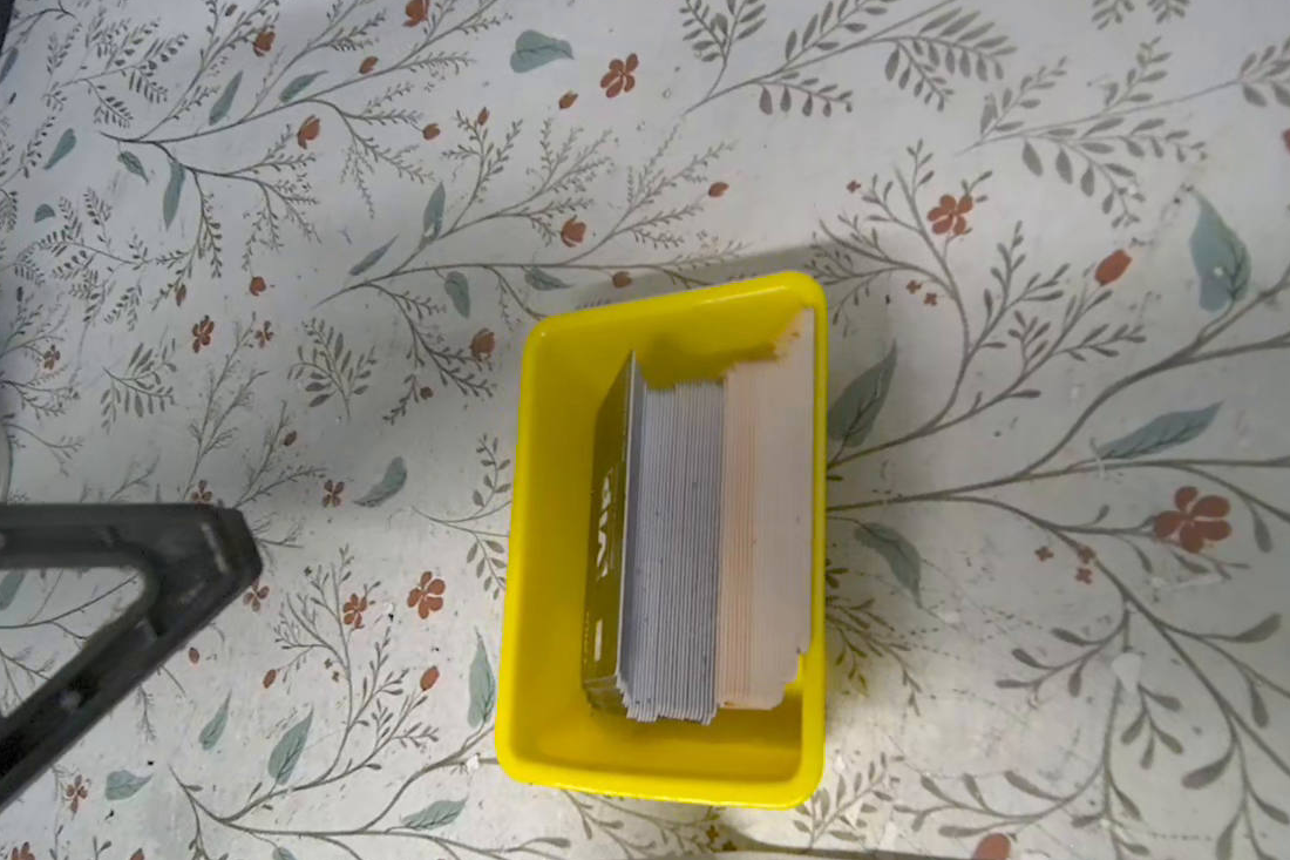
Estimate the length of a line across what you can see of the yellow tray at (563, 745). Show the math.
True size ≈ 13.2 cm
Opposite edges: (658, 799), (669, 296)
Apparent size = √((669 - 658)² + (799 - 296)²) = 503 px
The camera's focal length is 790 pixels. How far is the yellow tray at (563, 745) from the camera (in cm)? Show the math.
Distance = focal length · true size / apparent size = 790 · 13.2 / 503 = 20.7 cm
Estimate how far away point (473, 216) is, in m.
0.324
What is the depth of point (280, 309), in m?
0.366
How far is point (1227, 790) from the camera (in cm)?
18.6
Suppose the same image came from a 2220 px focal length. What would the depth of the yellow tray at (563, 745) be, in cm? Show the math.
Distance = focal length · true size / apparent size = 2220 · 13.2 / 503 = 58.3 cm
